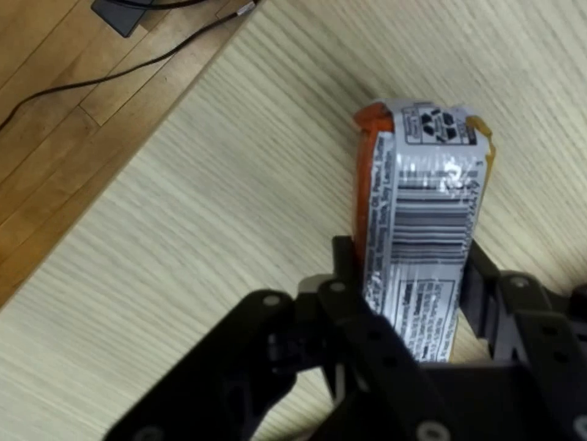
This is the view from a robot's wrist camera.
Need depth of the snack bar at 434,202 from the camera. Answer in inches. 5.2 inches.
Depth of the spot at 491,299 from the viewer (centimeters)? Looks like 12.7 centimeters.
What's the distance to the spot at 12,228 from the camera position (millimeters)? Approximately 1060 millimeters.
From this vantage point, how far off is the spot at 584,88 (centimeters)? The depth is 17.8 centimeters.
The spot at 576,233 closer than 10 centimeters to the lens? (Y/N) N
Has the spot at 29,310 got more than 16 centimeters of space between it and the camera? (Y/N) Y
